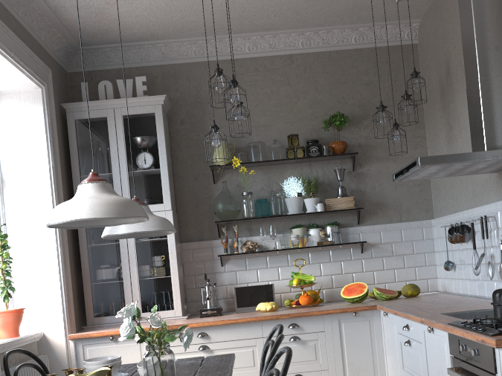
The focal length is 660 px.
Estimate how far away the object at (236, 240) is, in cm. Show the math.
Edge pixels: (235, 224), (236, 253)
Physical size ≈ 25.9 cm
Size in pixels = √((236 − 235)² + (253 − 224)²) = 29 px
Depth = focal length × physical size ÷ size in pixels = 660 × 25.9 ÷ 29 = 589.4 cm
